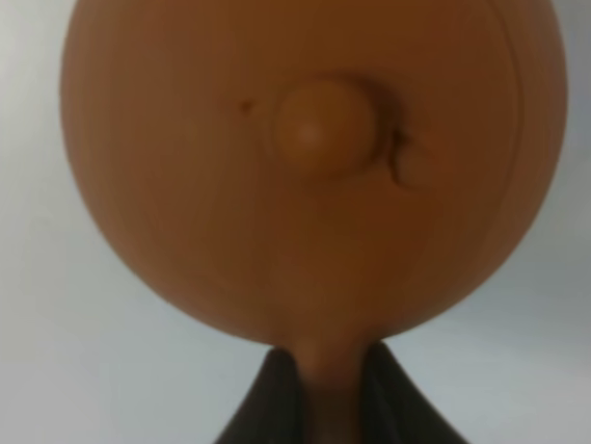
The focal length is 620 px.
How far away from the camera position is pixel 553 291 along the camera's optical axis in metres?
0.198

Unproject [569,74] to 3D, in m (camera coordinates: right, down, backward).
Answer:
(0.076, -0.041, -0.175)

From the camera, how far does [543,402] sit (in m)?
0.209

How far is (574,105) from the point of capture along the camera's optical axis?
18.0 cm

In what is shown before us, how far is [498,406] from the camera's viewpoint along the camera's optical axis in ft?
0.688

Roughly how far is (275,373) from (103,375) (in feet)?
0.400

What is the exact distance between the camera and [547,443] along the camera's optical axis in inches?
8.39

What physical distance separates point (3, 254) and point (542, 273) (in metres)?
0.167

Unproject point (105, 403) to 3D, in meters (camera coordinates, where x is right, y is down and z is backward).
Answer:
(-0.063, 0.060, -0.209)

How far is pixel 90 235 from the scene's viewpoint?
19.3cm

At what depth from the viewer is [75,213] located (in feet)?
0.625

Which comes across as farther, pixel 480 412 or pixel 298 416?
pixel 480 412

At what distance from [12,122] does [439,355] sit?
149mm

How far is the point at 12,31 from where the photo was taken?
0.176m

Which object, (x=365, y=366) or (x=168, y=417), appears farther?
(x=168, y=417)

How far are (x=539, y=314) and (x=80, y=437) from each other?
0.156 metres

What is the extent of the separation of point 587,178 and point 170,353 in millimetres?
140

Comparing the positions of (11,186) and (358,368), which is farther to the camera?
(11,186)

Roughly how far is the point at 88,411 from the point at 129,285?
0.047 meters

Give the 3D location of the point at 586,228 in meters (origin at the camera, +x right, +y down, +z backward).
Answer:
(0.089, 0.002, -0.192)

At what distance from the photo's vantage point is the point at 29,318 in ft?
0.656
